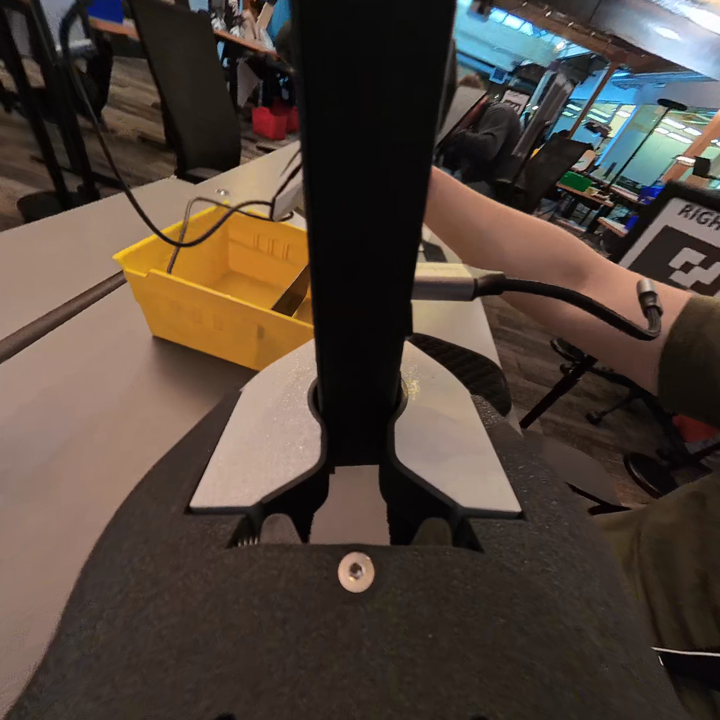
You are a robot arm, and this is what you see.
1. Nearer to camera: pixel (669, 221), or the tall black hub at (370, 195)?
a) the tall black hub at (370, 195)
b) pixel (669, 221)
a) the tall black hub at (370, 195)
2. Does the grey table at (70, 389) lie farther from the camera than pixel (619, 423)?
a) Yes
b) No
b) No
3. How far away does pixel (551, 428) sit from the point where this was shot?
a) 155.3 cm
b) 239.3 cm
a) 155.3 cm
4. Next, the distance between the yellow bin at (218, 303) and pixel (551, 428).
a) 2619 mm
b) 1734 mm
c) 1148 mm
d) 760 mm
b) 1734 mm
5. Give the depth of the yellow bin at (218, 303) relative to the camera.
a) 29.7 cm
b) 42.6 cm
a) 29.7 cm
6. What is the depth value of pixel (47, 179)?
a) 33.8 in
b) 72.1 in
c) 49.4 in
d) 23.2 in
b) 72.1 in
